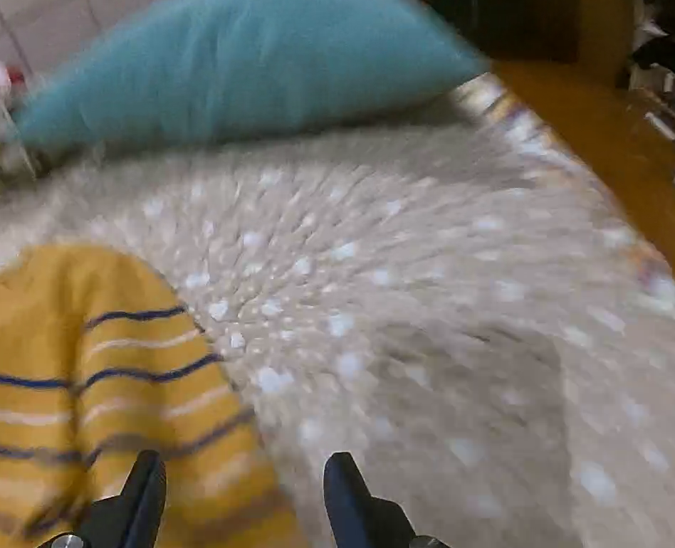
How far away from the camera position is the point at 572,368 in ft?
0.603

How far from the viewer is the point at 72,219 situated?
1.036 ft

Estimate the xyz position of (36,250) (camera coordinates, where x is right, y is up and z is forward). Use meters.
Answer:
(-0.218, 0.025, 0.267)

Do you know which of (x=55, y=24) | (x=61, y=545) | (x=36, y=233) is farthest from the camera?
(x=55, y=24)

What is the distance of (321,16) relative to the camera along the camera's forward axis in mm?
306

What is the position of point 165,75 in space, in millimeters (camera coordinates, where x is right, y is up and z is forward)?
(-136, 177, 330)

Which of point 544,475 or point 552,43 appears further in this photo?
point 552,43

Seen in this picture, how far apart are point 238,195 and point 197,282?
0.082m

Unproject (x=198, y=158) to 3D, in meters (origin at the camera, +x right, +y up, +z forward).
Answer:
(-0.111, 0.099, 0.344)

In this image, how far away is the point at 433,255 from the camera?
24.0 centimetres

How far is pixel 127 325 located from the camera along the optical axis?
19.7 centimetres

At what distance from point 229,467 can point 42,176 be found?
0.412 meters

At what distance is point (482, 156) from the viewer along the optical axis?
1.013ft

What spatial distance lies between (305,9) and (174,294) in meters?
0.248

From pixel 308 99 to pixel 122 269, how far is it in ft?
0.687

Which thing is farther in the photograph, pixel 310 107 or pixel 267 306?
pixel 310 107

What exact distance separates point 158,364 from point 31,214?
0.277 metres

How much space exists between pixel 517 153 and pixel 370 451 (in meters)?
0.255

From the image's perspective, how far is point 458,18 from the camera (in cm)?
206.3

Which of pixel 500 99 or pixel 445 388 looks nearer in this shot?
pixel 445 388

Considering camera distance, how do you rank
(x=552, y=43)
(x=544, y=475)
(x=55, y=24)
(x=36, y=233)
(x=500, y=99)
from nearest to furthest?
(x=544, y=475), (x=36, y=233), (x=500, y=99), (x=55, y=24), (x=552, y=43)

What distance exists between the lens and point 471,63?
30.3 cm

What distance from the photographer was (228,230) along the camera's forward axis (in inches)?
10.76
